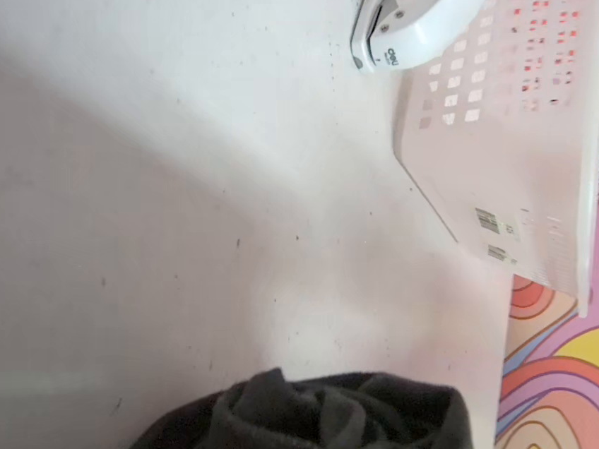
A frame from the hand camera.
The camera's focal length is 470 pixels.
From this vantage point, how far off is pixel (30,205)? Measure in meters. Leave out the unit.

0.105

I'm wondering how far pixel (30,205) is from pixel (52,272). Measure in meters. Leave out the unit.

0.015

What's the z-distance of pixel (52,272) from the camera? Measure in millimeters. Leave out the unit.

110

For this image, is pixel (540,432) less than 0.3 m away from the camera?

No

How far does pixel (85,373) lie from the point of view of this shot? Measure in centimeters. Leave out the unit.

11.9

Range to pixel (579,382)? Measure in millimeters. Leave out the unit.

673

